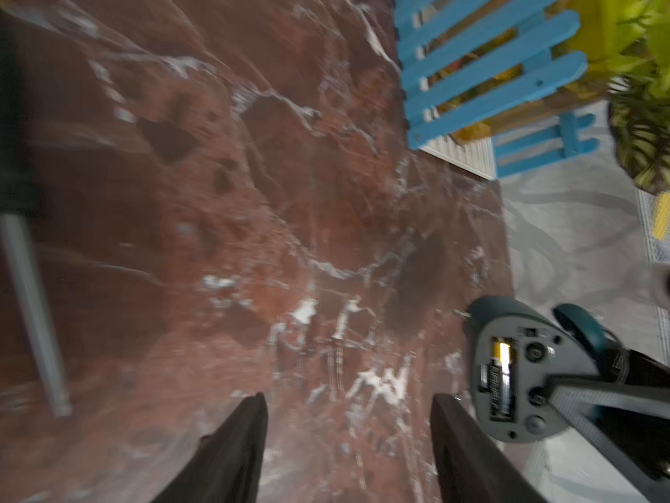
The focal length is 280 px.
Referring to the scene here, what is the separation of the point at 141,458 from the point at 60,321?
0.227ft

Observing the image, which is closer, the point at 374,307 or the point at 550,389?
the point at 550,389

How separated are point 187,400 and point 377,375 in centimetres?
16.0

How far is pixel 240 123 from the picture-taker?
192 millimetres

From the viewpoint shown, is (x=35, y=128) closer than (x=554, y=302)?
Yes

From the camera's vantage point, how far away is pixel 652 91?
0.278 metres

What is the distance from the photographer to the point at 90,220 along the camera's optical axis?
0.135 metres

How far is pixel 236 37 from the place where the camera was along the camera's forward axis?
0.649 ft

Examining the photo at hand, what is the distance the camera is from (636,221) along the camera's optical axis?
506 mm

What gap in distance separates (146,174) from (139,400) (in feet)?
0.344

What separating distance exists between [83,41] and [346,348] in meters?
0.234

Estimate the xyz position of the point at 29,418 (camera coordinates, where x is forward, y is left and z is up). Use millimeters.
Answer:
(116, 118, -60)

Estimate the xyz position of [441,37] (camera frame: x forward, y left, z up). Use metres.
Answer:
(0.325, -0.126, 0.236)

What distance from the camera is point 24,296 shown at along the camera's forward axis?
0.388ft

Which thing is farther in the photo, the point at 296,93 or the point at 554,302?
the point at 554,302

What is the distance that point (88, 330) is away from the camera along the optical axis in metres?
0.130

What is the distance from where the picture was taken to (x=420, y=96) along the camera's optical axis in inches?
13.08
